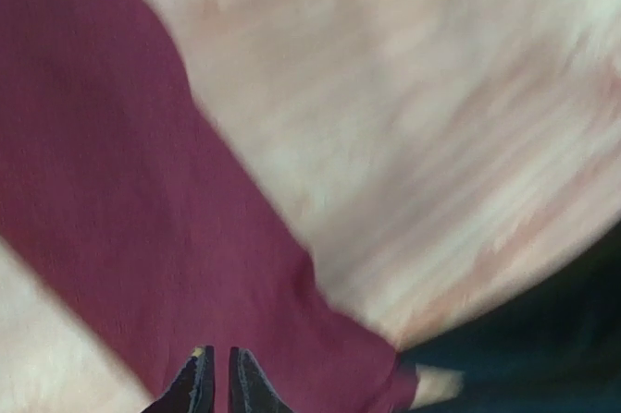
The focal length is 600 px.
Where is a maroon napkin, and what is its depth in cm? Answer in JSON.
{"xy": [4, 47], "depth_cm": 19.1}
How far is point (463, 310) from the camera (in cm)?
35.0
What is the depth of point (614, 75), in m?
0.367
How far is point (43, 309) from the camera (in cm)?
22.1
